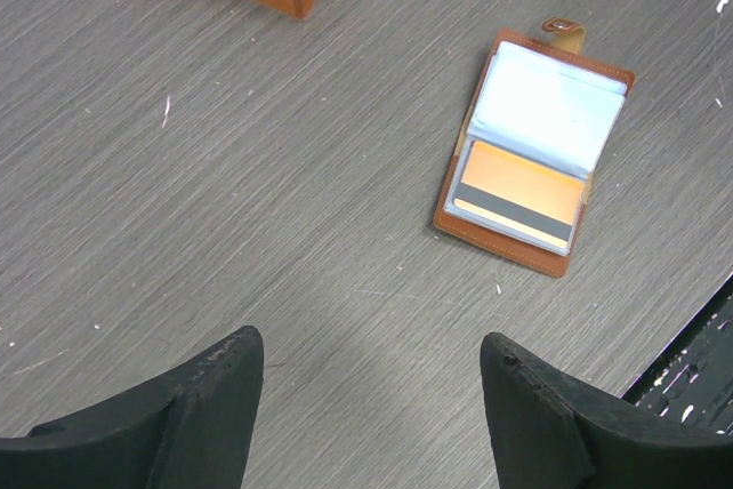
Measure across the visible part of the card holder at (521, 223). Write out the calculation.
Physical size ≈ 9.8 cm
Edge pixels: (466, 115), (595, 161)
Apparent size = √((595 − 466)² + (161 − 115)²) = 137 px
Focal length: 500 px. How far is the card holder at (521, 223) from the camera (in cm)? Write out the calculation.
Distance = focal length × physical size / apparent size = 500 × 9.8 / 137 = 35.8 cm
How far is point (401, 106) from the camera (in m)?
0.365
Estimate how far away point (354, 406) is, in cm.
33.4
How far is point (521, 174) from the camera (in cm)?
34.9
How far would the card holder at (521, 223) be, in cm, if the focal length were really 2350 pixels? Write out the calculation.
Distance = focal length × physical size / apparent size = 2350 × 9.8 / 137 = 168.1 cm
